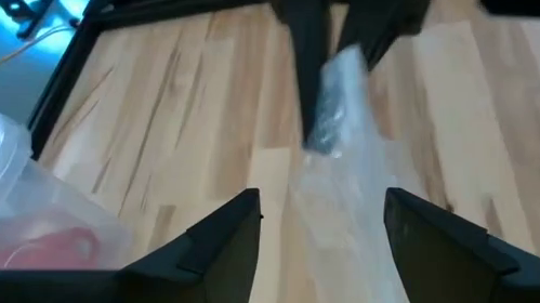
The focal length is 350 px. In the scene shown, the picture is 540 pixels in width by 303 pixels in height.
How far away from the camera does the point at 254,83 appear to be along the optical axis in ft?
1.303

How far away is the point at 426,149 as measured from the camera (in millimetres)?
299

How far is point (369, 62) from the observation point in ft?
0.448

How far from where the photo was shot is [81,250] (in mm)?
308

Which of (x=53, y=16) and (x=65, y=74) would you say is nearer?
(x=65, y=74)

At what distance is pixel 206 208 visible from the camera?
1.091ft

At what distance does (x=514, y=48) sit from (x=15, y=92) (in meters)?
2.504

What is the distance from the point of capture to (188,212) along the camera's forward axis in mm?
336

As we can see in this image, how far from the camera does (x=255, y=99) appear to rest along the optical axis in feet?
1.263

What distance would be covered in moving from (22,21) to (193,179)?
2.965 meters

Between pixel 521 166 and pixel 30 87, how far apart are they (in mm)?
2462

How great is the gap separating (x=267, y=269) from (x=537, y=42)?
329 mm

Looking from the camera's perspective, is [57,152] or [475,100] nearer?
[475,100]

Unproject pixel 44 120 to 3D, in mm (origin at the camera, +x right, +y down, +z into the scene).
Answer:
(-285, -39, 451)

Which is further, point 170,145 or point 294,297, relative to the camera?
point 170,145

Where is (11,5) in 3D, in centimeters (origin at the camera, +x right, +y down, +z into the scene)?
(-195.2, -110.0, 269.1)

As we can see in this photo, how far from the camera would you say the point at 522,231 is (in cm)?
24.6
